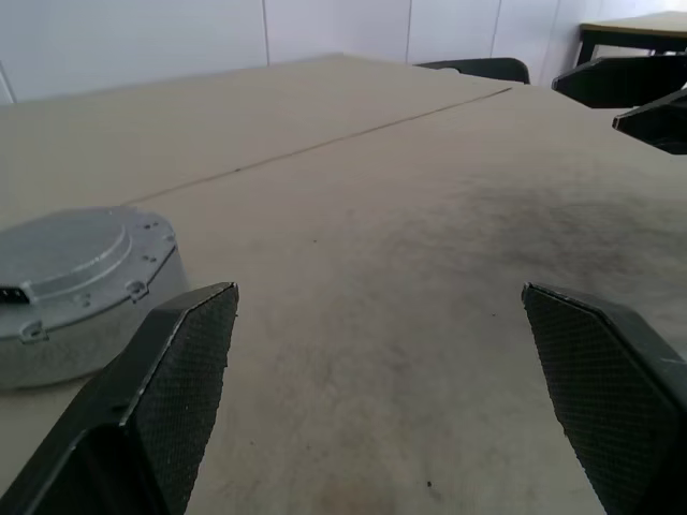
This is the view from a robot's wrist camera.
Prompt: I'd like to know the distance between the surface at (x=494, y=417) and the surface at (x=634, y=126).
Response: Best guess: 15.2 centimeters.

Prompt: depth from camera for the surface at (x=231, y=477)
Response: Its depth is about 13.2 centimeters.

Prompt: Of the surface at (x=634, y=126) and the surface at (x=440, y=386), which has the smaller depth?
Response: Should be the surface at (x=440, y=386).

Prompt: Which one is more distant from the lens: the surface at (x=494, y=417) or the surface at (x=310, y=349)?
Response: The surface at (x=310, y=349) is more distant.

Prompt: how far is the surface at (x=310, y=349) from the surface at (x=440, y=386) in real life
Response: roughly 5.5 centimeters

Prompt: distance camera the surface at (x=148, y=483)
Response: Depth: 6.1 centimeters.

Prompt: Say the depth of the surface at (x=354, y=337).
Response: About 18.7 centimeters.

